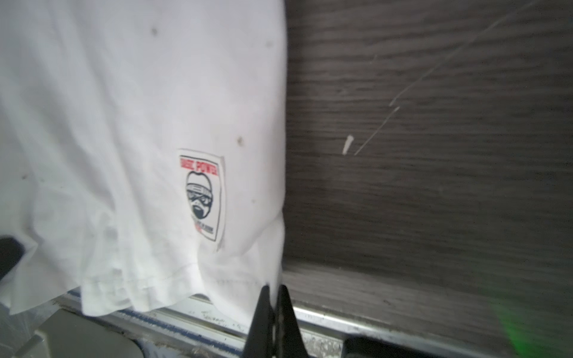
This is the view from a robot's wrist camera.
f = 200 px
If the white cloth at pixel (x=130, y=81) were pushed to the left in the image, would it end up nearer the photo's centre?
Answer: No.
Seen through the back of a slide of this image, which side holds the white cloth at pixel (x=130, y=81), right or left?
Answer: Right.
